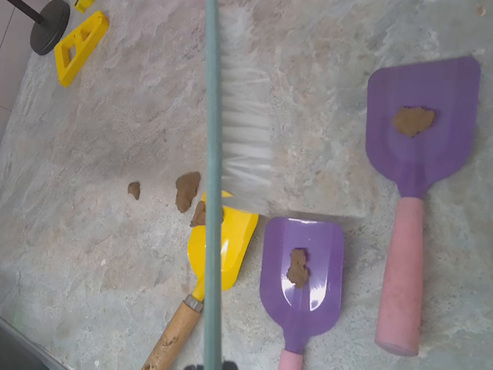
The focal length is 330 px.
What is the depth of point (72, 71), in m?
0.594
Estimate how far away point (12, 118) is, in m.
0.706
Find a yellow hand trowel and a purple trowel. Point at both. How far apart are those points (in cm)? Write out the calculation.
Yellow hand trowel: pixel (240, 223), depth ~ 31.4 cm
Purple trowel: pixel (420, 159), depth ~ 25.6 cm
Offset across the image ~ 14.4 cm
Depth offset = 31.4 - 25.6 = 5.8 cm
Distance = sqrt(offset across the image**2 + depth offset**2) = sqrt(14.4**2 + 5.8**2) = 15.5 cm
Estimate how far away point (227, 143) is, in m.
0.098
